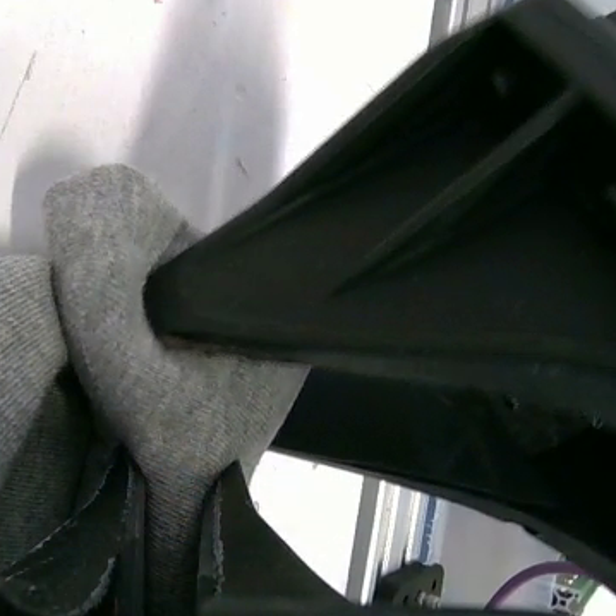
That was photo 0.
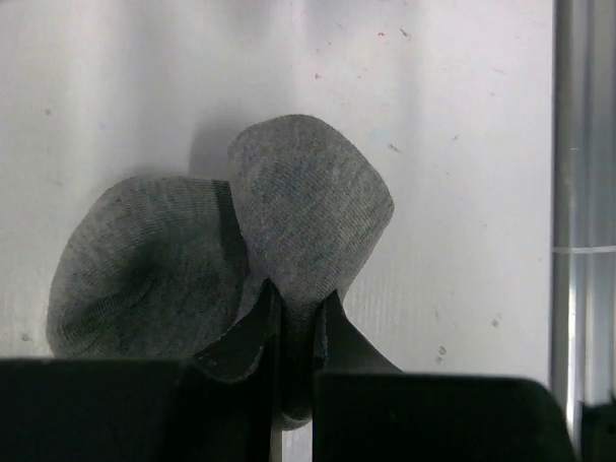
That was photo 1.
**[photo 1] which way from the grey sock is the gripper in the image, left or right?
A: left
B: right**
B

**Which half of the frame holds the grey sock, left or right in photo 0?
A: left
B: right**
A

